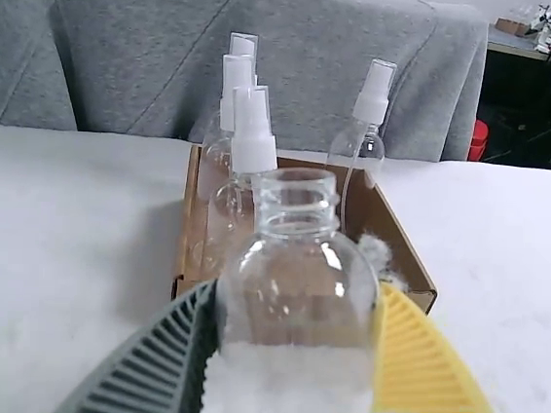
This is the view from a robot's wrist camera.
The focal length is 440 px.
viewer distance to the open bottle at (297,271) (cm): 11
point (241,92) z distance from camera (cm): 24
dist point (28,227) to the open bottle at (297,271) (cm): 32
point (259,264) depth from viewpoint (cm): 11
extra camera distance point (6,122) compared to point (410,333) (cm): 39
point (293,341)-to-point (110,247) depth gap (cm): 25
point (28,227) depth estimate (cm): 36
